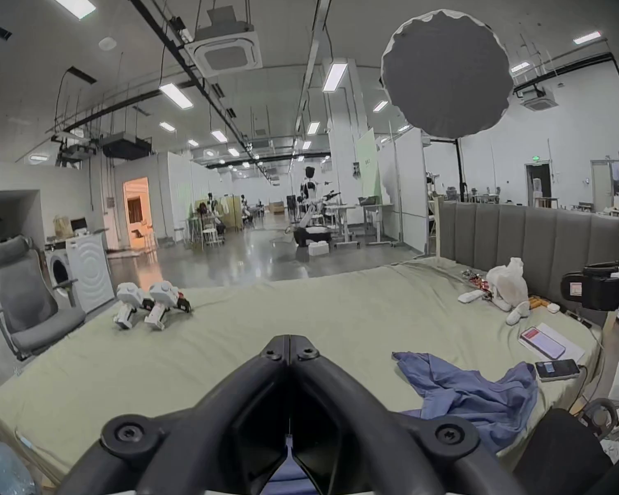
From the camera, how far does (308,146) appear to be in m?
7.397

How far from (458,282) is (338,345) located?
68.5 centimetres

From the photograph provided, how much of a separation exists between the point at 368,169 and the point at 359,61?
4135 mm

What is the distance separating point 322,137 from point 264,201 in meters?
3.012

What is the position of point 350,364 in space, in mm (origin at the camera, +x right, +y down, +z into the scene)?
(113, 310, 568)

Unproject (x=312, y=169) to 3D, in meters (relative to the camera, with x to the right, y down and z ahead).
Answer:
(0.066, -1.530, 4.379)

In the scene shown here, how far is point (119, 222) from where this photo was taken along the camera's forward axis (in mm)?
5877

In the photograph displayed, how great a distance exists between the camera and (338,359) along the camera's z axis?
59.4 cm

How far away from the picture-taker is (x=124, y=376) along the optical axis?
472mm

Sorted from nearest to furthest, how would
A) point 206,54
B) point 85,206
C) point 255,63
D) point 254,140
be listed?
point 206,54, point 255,63, point 85,206, point 254,140

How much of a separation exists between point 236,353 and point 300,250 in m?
3.624

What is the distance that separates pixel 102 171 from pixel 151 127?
217.6 centimetres

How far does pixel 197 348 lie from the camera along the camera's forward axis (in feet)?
2.155

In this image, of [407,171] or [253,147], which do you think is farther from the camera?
[253,147]

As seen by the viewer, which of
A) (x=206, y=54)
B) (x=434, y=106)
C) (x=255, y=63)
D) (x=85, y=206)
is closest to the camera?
(x=434, y=106)

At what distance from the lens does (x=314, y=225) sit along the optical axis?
4784mm

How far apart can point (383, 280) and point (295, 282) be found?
462mm

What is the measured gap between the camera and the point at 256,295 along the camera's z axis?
1089 millimetres

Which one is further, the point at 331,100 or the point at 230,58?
the point at 331,100

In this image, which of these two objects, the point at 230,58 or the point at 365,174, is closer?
the point at 230,58

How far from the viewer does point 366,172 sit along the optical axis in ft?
14.544

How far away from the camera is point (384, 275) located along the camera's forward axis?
47.43 inches

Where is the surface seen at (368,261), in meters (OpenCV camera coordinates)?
(0.827, 0.200, 3.228)
